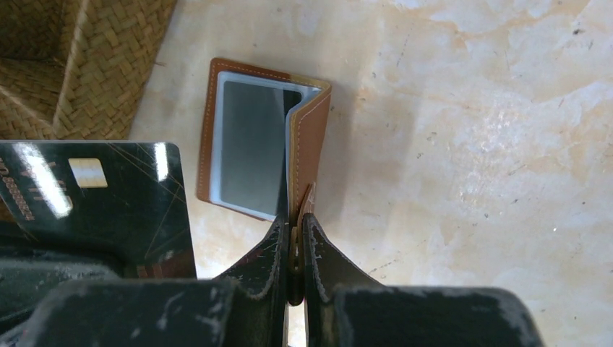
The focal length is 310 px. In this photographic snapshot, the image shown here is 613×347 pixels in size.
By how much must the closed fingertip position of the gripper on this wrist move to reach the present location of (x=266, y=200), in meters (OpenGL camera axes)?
(-0.025, 0.003, -0.076)

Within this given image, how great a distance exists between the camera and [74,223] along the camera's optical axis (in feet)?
0.360

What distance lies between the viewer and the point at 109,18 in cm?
16.8

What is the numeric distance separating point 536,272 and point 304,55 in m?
0.195

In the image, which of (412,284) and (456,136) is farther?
(412,284)

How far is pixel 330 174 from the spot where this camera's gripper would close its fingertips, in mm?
67

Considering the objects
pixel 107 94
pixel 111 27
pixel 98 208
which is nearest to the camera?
pixel 98 208

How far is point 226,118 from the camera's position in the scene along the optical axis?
215 millimetres

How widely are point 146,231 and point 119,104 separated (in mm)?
136

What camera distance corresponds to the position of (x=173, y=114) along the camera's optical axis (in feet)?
0.758

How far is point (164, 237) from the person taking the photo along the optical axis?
0.119 meters

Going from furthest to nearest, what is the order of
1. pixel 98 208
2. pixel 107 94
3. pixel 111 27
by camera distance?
pixel 107 94 > pixel 111 27 > pixel 98 208

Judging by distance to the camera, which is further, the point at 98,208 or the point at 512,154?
the point at 512,154

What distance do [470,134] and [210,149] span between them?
17.1 cm

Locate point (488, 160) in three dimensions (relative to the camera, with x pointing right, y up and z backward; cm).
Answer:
(10.5, 0.9, -18.0)

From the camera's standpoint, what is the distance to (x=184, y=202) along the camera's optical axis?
113 millimetres

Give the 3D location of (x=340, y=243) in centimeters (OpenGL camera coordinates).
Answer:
(2.4, -4.8, -22.1)

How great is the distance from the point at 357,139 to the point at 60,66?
0.233m

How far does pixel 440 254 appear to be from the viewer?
0.203 meters

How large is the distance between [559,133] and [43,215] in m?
0.238

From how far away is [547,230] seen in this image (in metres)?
0.181

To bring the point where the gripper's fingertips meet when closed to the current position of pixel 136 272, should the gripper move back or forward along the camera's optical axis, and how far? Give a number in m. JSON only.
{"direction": "back", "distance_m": 0.024}

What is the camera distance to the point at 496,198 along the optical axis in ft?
0.604

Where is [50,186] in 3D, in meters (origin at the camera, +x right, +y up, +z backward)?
(-0.083, -0.003, -0.100)

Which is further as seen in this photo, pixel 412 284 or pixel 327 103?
pixel 412 284

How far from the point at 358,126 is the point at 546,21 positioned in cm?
10.8

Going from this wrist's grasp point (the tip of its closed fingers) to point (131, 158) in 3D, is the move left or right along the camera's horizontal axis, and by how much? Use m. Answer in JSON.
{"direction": "left", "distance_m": 0.052}
